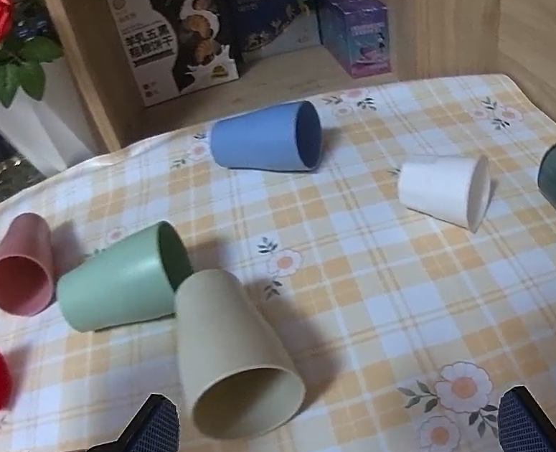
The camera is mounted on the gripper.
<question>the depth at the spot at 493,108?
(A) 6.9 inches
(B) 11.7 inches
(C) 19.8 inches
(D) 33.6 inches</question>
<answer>(C) 19.8 inches</answer>
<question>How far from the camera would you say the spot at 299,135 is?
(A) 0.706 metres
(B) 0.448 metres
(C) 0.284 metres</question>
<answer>(B) 0.448 metres</answer>
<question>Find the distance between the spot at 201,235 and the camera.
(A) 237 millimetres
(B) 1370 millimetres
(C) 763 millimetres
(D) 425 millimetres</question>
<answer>(D) 425 millimetres</answer>
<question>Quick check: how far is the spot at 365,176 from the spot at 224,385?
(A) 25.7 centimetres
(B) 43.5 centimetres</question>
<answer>(A) 25.7 centimetres</answer>
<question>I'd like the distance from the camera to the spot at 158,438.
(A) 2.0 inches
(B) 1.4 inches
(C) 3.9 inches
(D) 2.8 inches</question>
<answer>(C) 3.9 inches</answer>
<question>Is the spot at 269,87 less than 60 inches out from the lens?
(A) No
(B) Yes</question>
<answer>(B) Yes</answer>
